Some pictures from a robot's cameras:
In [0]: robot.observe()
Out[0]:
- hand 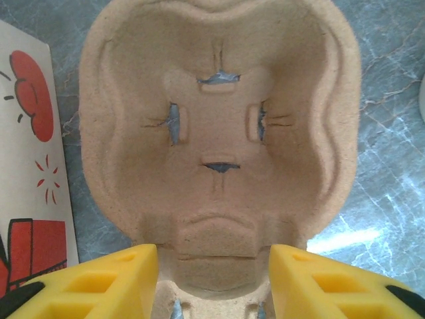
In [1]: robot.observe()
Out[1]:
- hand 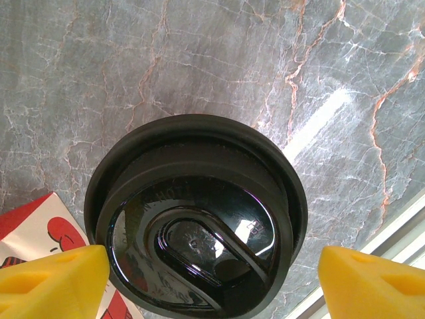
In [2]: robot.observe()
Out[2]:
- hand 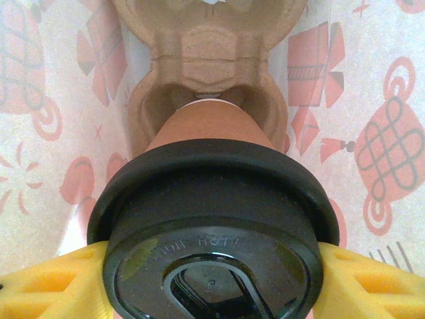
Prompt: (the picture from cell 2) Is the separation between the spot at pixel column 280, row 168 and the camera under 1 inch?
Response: no

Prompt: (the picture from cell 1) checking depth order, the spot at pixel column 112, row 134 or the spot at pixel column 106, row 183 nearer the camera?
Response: the spot at pixel column 106, row 183

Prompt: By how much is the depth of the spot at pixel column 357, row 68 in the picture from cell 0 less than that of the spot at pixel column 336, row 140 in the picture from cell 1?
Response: 3.8 inches

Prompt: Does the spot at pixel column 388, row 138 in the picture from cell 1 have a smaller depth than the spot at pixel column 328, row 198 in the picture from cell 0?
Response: no

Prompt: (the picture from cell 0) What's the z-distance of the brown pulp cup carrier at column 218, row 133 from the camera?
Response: 5.3 inches

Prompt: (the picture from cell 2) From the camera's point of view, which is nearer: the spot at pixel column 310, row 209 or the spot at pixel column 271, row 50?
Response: the spot at pixel column 310, row 209

